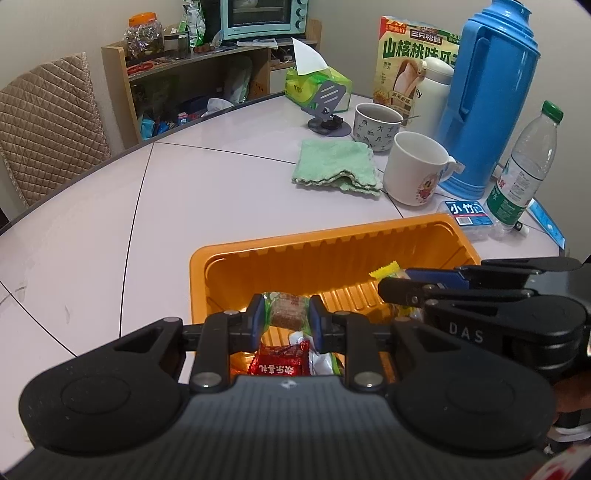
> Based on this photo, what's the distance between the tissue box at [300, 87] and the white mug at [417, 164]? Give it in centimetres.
35.7 centimetres
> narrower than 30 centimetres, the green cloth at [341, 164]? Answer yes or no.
Yes
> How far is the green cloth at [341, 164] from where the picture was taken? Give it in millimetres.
385 millimetres
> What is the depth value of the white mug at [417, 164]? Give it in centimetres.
31.1 centimetres
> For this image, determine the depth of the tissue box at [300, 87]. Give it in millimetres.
544 millimetres
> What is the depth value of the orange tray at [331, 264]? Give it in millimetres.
253 millimetres
